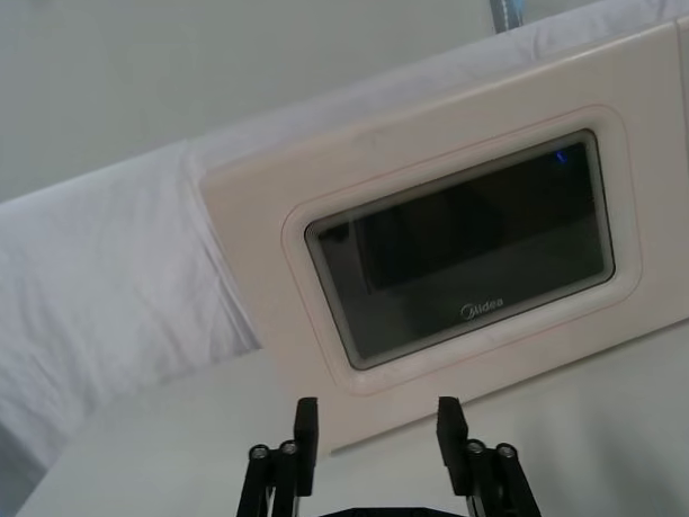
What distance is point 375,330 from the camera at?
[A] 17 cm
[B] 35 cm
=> [B]
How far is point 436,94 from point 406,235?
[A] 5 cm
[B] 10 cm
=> [B]
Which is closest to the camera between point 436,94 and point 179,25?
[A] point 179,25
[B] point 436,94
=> [B]
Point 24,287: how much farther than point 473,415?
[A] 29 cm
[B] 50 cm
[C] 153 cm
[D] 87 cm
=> [A]
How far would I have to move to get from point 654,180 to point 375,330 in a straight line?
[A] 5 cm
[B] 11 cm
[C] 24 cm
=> [C]
